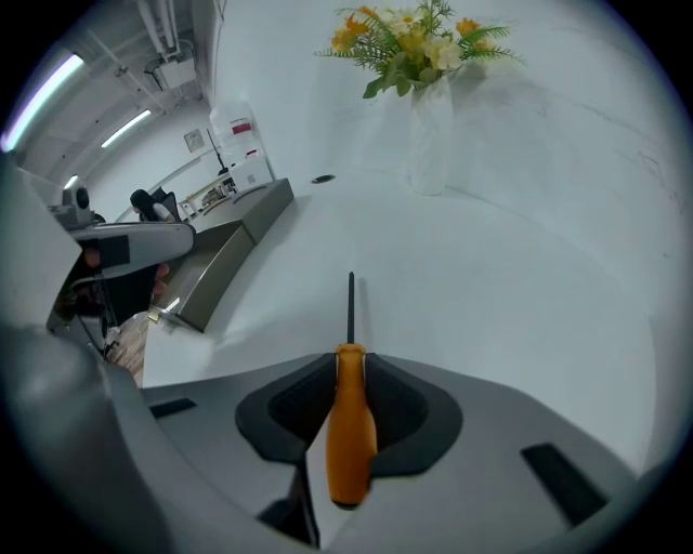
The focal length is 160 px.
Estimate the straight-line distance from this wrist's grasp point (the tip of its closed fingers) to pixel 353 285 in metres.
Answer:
0.062

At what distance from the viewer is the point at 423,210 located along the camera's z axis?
0.226 metres

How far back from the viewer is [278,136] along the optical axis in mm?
686

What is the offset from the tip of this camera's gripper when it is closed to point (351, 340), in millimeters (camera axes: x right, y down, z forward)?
(8, -2, 15)

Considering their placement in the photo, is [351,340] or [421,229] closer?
[351,340]

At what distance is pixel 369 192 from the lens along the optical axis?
0.299 m

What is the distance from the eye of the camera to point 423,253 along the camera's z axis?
0.551 feet

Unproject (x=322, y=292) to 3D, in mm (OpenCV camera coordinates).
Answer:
(-26, 18, 155)

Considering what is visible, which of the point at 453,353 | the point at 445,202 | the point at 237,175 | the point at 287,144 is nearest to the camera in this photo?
the point at 453,353

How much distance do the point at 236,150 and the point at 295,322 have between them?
143.3cm

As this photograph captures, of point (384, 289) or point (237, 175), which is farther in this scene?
point (237, 175)

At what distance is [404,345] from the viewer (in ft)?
0.364

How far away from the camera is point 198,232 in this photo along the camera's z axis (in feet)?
0.755

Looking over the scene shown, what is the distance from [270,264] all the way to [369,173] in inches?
13.57

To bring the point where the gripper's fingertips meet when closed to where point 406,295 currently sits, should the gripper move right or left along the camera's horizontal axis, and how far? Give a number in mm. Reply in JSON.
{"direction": "right", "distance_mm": 57}

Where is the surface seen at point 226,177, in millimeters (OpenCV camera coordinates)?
(-1866, -1470, 1939)

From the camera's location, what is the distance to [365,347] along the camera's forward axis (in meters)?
0.115

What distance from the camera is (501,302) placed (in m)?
0.114

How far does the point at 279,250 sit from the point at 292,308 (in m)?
0.104

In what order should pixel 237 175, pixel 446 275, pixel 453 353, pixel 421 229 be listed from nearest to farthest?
1. pixel 453 353
2. pixel 446 275
3. pixel 421 229
4. pixel 237 175

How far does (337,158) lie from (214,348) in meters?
0.577

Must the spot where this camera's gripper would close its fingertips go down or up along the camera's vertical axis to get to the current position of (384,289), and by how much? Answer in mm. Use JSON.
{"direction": "up", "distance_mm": 39}

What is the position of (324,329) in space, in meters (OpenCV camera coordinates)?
(-0.021, 0.045, 0.130)

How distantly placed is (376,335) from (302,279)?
96 millimetres

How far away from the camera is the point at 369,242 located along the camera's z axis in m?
0.193

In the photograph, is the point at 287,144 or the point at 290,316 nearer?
the point at 290,316

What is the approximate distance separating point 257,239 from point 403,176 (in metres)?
0.332
